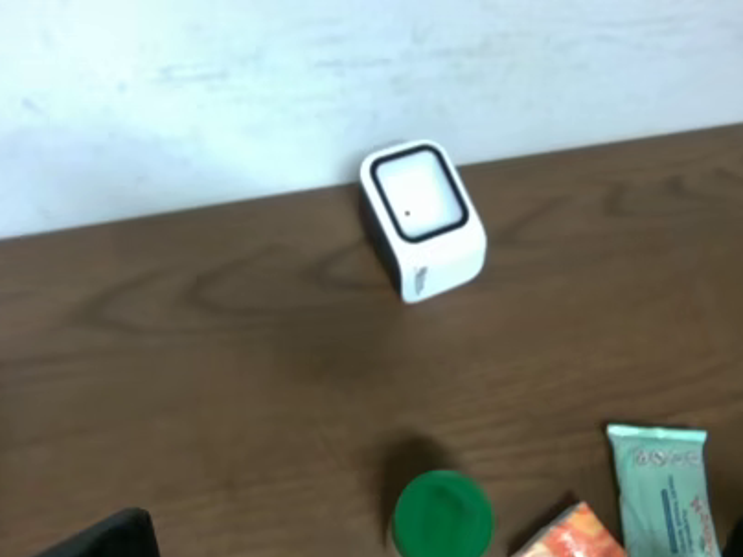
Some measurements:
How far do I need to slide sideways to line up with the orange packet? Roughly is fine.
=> 10 cm to the right, approximately.
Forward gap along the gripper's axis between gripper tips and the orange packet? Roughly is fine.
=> 25 cm along the approach axis.
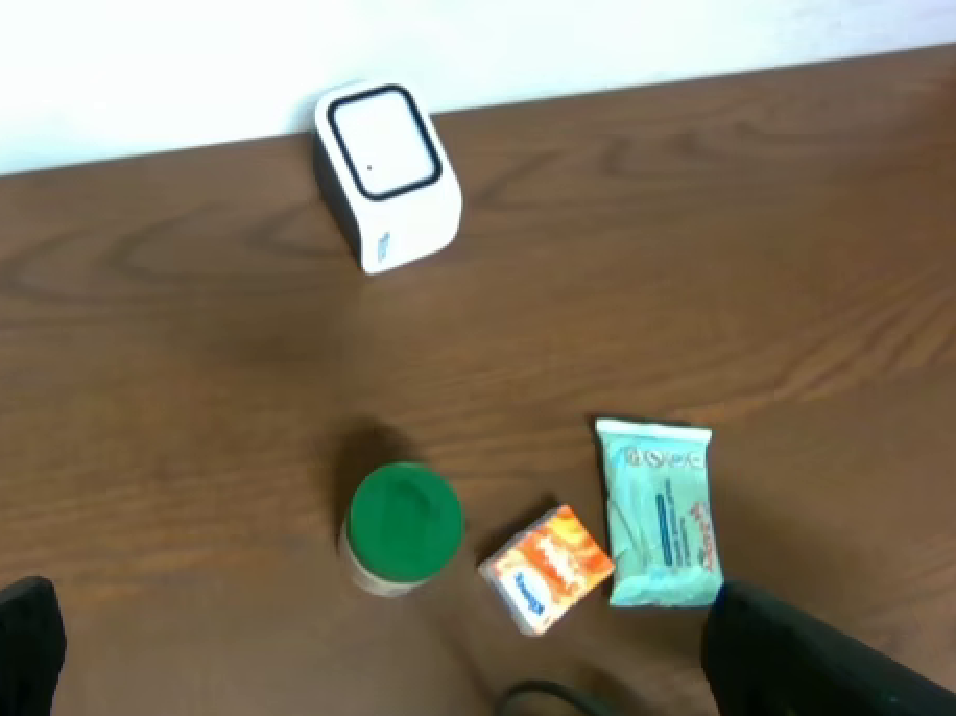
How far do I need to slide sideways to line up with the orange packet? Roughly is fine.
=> 11 cm to the right, approximately.
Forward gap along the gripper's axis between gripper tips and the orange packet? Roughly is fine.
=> 27 cm along the approach axis.
